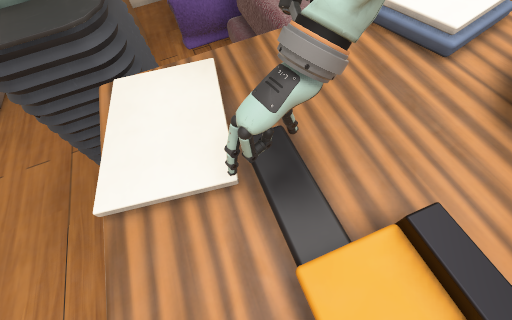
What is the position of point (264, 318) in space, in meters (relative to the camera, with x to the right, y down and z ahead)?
(0.009, 0.168, 0.249)

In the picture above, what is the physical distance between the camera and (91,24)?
46.6 cm

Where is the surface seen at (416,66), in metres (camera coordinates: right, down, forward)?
(0.288, -0.168, 0.422)

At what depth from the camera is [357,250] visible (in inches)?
9.29

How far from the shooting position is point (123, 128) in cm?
38.8

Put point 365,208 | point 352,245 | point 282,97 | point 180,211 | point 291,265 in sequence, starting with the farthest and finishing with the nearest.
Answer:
point 180,211 > point 365,208 > point 291,265 > point 352,245 > point 282,97

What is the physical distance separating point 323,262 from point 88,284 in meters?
1.198

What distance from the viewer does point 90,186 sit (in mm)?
1276

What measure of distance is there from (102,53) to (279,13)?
2.890 feet

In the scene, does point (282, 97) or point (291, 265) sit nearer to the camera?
point (282, 97)

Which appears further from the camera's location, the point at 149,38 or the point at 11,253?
the point at 149,38

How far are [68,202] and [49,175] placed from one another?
0.254 metres

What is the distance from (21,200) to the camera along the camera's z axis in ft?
4.168

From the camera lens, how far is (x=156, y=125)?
38.5 centimetres

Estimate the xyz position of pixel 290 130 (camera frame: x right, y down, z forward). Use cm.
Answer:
(4.6, -3.9, 31.0)

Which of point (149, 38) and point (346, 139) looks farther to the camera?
point (149, 38)

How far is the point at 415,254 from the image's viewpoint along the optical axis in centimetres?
22.9

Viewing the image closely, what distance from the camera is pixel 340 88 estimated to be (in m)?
0.411

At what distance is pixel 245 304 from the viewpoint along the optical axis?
25.7cm

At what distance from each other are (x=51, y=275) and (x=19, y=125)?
113.4 centimetres

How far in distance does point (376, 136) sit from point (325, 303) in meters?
0.246

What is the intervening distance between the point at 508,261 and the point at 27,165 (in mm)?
1986

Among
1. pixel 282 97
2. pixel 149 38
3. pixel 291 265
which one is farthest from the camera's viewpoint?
pixel 149 38
